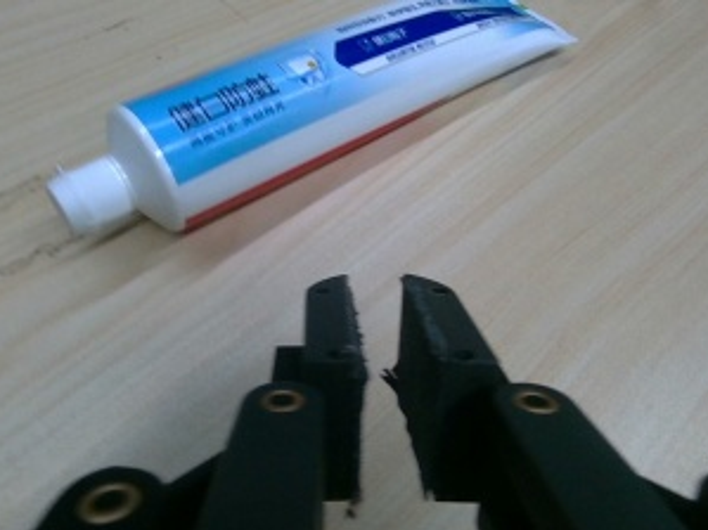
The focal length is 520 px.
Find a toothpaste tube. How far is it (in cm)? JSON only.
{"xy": [304, 107], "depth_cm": 15.2}
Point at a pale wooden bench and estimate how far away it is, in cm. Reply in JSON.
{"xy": [659, 237], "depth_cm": 17.9}
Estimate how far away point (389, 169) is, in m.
0.182
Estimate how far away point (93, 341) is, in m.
0.142
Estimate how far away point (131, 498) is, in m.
0.058
